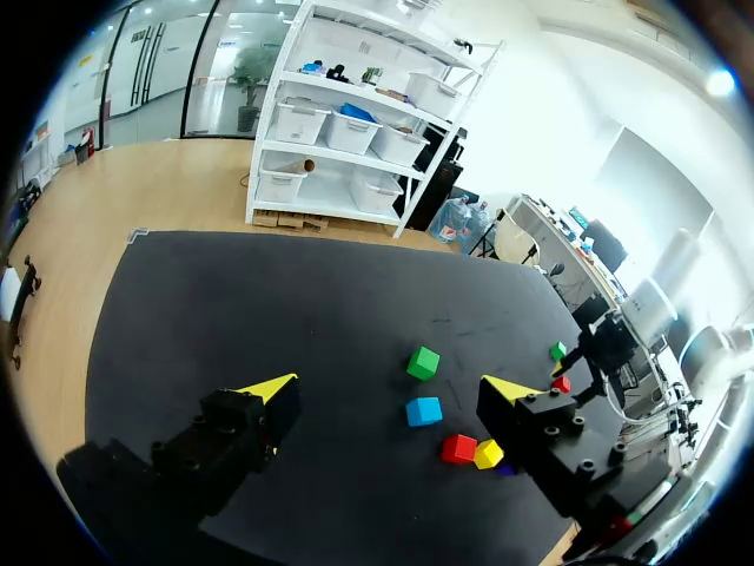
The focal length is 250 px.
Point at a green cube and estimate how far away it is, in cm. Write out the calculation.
Pixel: (423, 363)
Opposite edges: (417, 378), (430, 350)
Span in pixels = sqrt((430 - 417)^2 + (378 - 350)^2) = 31 px
Real span: about 4.1 cm
Depth = focal length * real span / span in pixels = 250 * 4.1 / 31 = 33.1 cm
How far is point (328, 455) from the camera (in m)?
0.207
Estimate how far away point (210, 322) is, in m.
0.241
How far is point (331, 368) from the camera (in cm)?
28.0
